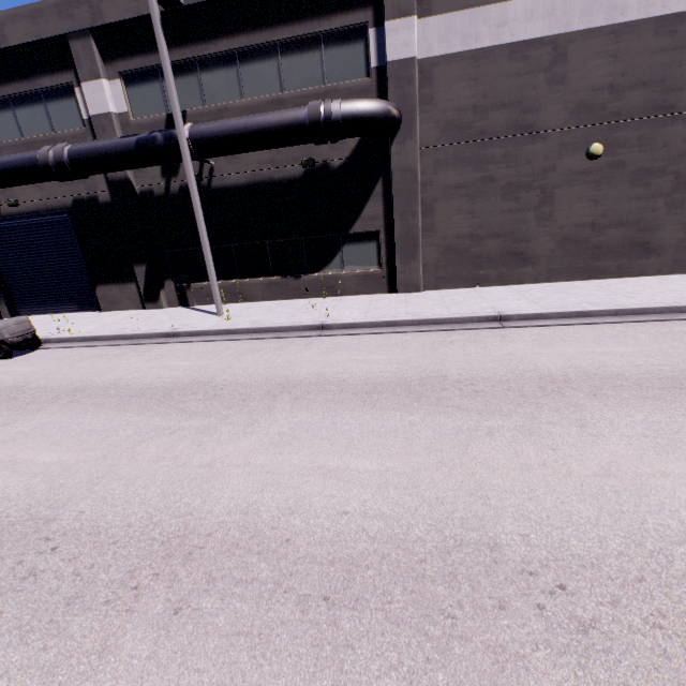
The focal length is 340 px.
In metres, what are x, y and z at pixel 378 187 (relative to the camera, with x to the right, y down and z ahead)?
(1.29, -5.62, 12.37)

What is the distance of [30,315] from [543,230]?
23.1m

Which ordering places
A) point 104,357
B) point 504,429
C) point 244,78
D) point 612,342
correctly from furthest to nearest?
point 244,78 > point 104,357 > point 612,342 > point 504,429

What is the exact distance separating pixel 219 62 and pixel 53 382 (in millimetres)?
11610

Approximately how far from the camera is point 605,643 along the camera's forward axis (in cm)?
245

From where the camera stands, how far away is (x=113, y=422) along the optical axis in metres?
6.25

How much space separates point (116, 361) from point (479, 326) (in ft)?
33.0

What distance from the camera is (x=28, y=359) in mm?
10625

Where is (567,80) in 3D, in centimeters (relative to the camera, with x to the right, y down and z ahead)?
(692, -808, 1057)

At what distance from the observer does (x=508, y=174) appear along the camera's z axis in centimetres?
1163

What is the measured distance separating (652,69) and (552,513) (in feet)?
45.4

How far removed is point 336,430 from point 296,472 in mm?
1028

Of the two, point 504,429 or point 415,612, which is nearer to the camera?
point 415,612

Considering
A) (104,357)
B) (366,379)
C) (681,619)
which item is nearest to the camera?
(681,619)

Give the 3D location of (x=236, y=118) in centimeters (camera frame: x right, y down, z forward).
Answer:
(-349, -735, 1123)

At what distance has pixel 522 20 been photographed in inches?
404

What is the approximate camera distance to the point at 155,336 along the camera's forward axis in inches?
443

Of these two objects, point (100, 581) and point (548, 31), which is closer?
point (100, 581)

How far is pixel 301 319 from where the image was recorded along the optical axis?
1094 centimetres

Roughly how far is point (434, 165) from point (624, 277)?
779 cm

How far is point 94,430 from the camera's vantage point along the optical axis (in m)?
6.05

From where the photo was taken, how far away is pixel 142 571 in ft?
11.0

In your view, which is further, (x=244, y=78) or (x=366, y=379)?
(x=244, y=78)
